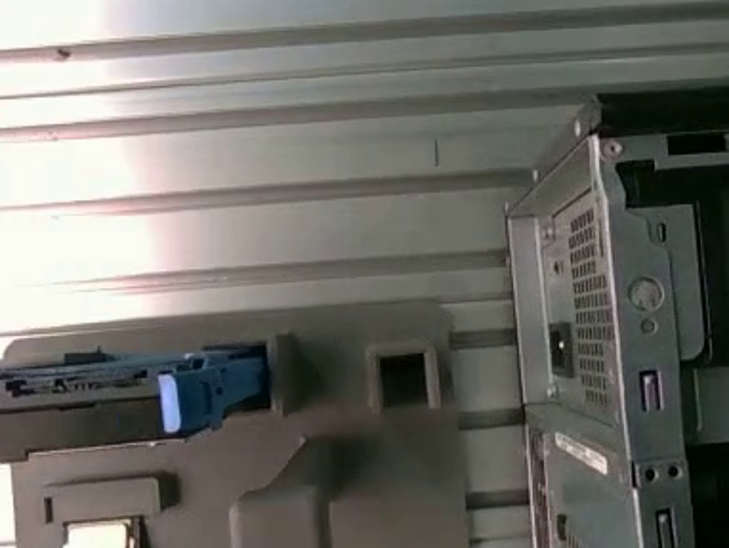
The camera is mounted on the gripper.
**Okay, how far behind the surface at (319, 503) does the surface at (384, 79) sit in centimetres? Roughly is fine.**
About 16 cm further away.

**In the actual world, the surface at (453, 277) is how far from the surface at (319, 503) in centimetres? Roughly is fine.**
They're about 17 cm apart.

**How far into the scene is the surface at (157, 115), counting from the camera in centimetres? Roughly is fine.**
The surface at (157, 115) sits about 39 cm away.

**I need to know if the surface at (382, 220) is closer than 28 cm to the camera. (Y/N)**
N

